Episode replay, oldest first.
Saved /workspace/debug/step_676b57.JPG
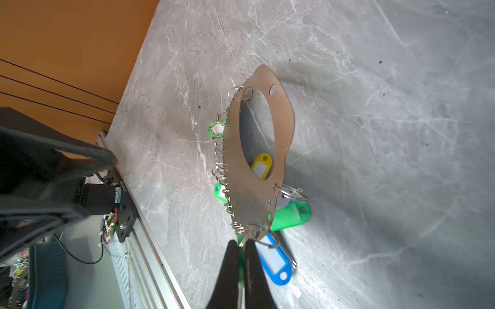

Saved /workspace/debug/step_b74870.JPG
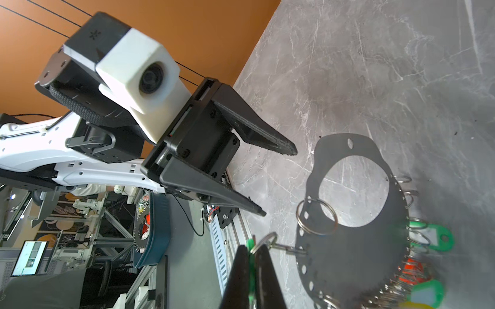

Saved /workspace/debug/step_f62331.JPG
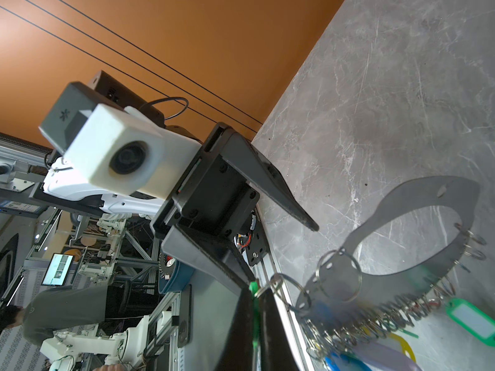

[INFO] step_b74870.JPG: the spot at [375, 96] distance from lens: 0.272m
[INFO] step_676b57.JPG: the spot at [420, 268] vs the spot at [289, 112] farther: the spot at [289, 112]
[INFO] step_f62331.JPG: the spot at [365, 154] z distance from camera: 0.335m
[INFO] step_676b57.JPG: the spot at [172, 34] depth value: 0.416m
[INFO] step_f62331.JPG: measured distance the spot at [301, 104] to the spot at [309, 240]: 0.320m
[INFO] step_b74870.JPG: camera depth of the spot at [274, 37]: 0.515m
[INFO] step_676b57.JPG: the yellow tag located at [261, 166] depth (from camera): 0.188m
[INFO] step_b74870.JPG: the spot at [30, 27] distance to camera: 0.466m
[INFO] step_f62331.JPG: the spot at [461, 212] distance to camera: 0.219m
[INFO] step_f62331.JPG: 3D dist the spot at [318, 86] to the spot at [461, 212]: 0.368m
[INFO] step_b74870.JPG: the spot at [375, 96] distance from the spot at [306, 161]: 0.137m
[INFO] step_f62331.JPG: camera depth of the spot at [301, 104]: 0.519m
